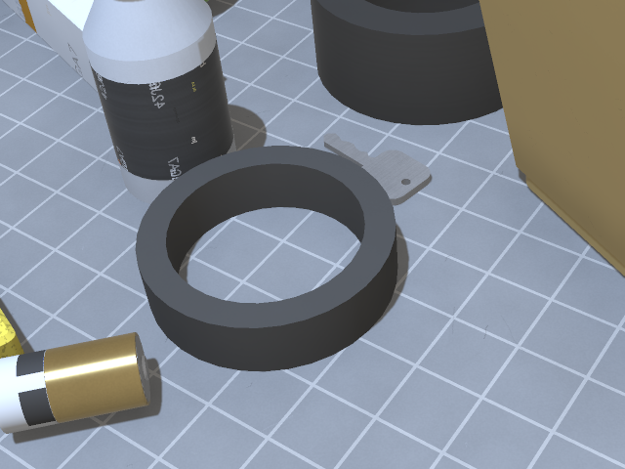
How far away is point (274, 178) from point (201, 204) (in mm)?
32

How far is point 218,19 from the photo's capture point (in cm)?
54.0

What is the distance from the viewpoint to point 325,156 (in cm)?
41.3

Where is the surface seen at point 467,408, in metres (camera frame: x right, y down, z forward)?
(0.053, 0.060, 0.347)

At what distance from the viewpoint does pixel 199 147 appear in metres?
0.418

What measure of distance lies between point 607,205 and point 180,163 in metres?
0.171

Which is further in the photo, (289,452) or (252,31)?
(252,31)

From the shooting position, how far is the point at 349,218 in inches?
16.16

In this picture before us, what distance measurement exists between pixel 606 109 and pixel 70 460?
0.211 meters

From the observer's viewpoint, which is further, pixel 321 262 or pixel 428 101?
pixel 428 101

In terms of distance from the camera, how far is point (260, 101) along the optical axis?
0.484 m

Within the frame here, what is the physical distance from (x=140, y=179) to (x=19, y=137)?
0.284 feet

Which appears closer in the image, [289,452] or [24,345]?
[289,452]

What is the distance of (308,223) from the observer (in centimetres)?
42.0

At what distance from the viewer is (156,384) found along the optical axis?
1.202 feet

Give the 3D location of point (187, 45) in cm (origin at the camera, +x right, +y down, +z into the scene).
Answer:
(-4.8, -7.2, 38.8)

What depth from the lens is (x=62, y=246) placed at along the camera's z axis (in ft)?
1.389
